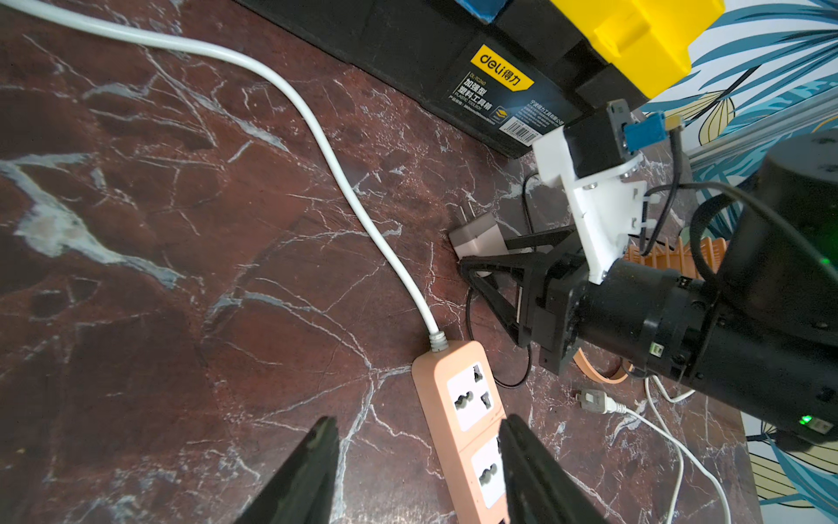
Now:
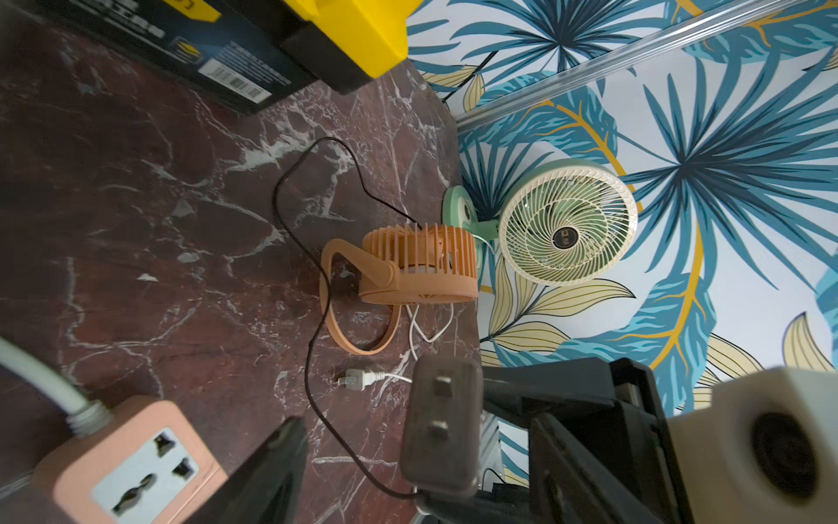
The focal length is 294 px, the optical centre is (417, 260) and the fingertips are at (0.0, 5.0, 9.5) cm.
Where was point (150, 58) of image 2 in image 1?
[475, 126]
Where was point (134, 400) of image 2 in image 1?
[454, 341]
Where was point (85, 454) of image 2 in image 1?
[446, 357]
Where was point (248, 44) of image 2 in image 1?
[543, 99]
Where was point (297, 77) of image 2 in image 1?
[569, 117]
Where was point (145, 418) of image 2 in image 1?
[468, 349]
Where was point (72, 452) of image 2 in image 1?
[435, 357]
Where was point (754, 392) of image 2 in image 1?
out of view
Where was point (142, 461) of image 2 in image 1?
[467, 379]
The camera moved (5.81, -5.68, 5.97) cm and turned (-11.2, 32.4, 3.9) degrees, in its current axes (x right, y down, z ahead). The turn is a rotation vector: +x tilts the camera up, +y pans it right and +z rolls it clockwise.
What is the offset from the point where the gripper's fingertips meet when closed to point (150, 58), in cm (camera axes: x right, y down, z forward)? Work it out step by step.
Same point in image 1: (475, 126)
Lens distortion: small
Without the rotation = (475, 126) rotated by (11.2, -32.4, -3.9) degrees = (285, 37)
Disparity in x = 285 − 150 = 135 px
Pixels from centre = 285 − 417 = -132 px
Depth = (focal length × move right − pixels from centre × move ahead) ÷ disparity = (294 × 5.81 − (-132) × 5.97) ÷ 135 = (1708.14 − (-788.04)) ÷ 135 = 2496.18 ÷ 135 = 18.5 cm
Right of the camera ≈ -16.8 cm
Down from the camera ≈ -12.0 cm
Offset = (right, down, depth) − fingertips = (-16.8, -12.0, 18.5) − (0.0, 5.0, 9.5) = (-16.8, -17.0, 9.0) cm
Would the fingertips close on that exact spot? no
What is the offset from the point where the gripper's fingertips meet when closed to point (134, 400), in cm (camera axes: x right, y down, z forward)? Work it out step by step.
Same point in image 1: (454, 341)
Lens distortion: small
Without the rotation = (454, 341) rotated by (11.2, -32.4, -3.9) degrees = (284, 288)
Disparity in x = 284 − 134 = 150 px
Pixels from centre = 284 − 417 = -133 px
Depth = (focal length × move right − pixels from centre × move ahead) ÷ disparity = (294 × 5.81 − (-133) × 5.97) ÷ 150 = (1708.14 − (-794.01)) ÷ 150 = 2502.15 ÷ 150 = 16.7 cm
Right of the camera ≈ -16.2 cm
Down from the camera ≈ 7.4 cm
Offset = (right, down, depth) − fingertips = (-16.2, 7.4, 16.7) − (0.0, 5.0, 9.5) = (-16.2, 2.4, 7.2) cm
Would the fingertips close on that exact spot? no
